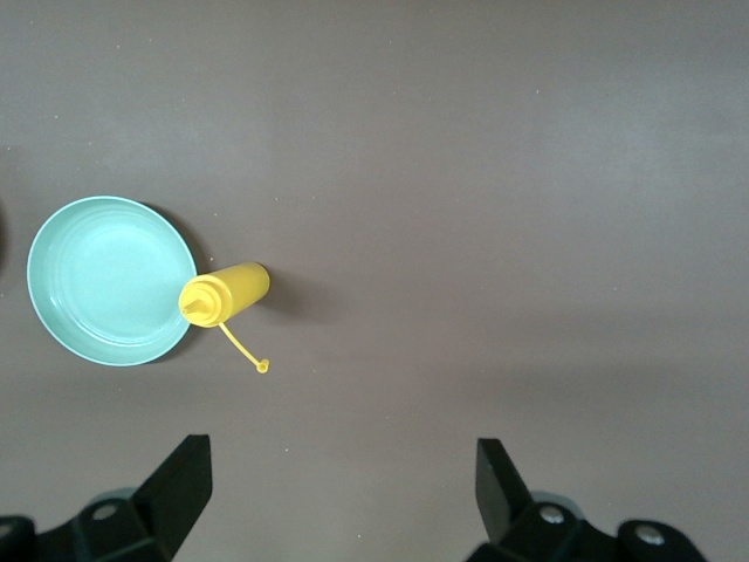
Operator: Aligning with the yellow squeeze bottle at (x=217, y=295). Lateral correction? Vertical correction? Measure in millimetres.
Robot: The offset is 124mm to the left and 23mm up.
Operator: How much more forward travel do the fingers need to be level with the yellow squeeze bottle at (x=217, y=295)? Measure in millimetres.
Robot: The yellow squeeze bottle at (x=217, y=295) is 229mm ahead.
